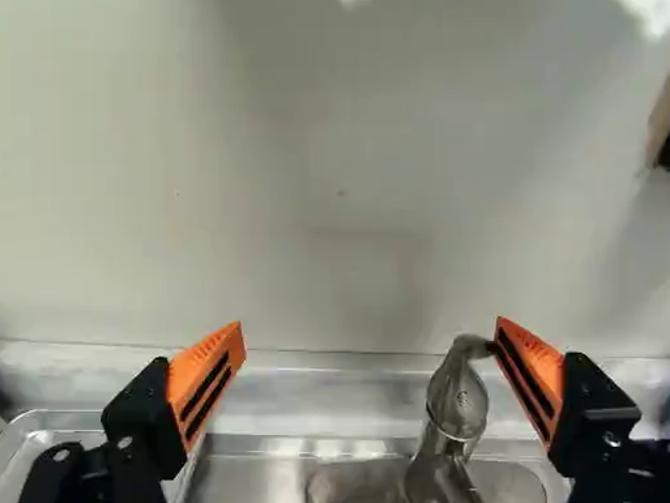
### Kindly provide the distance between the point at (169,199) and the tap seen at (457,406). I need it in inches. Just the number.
11.2

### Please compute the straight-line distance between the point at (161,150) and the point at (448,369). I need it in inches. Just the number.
10.7

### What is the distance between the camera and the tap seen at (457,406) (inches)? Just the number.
8.9

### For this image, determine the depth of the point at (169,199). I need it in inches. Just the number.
10.7

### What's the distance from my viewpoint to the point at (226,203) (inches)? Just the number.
10.7

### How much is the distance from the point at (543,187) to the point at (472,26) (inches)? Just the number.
5.3

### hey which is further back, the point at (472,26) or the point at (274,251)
point at (274,251)

